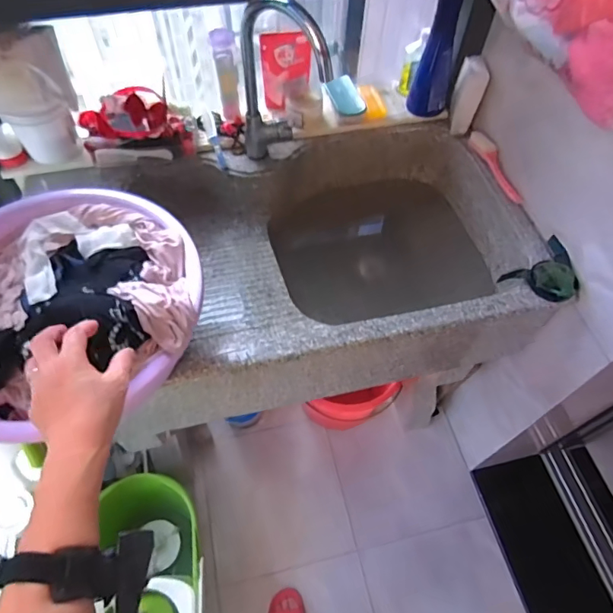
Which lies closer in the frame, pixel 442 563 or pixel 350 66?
pixel 350 66

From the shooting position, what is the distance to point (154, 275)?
2.162 feet

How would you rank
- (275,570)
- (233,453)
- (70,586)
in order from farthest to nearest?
(233,453), (275,570), (70,586)

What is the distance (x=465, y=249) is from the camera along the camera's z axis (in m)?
1.13

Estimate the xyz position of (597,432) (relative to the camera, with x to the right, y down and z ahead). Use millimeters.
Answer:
(950, 411, 1535)

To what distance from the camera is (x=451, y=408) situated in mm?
1546

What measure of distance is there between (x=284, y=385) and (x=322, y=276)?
0.29 meters

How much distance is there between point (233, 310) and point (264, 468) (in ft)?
2.43

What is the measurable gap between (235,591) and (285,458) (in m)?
0.37

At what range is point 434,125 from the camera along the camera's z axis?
1.14 metres

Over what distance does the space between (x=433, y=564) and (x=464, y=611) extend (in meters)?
0.13

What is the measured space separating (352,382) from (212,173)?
562mm

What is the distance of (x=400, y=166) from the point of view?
1207 millimetres

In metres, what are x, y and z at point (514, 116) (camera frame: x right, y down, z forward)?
(0.422, -0.385, 0.955)

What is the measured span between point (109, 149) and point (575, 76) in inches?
32.66

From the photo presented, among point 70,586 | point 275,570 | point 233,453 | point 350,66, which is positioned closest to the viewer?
point 70,586

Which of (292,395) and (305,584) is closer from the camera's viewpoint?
(292,395)

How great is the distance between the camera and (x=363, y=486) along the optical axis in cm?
145.1

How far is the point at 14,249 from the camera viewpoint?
2.411ft

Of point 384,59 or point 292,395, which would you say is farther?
point 384,59

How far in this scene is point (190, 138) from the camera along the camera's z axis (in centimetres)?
100.0

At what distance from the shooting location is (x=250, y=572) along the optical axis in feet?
4.29

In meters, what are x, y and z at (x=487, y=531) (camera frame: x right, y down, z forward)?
(0.528, 0.655, 1.369)
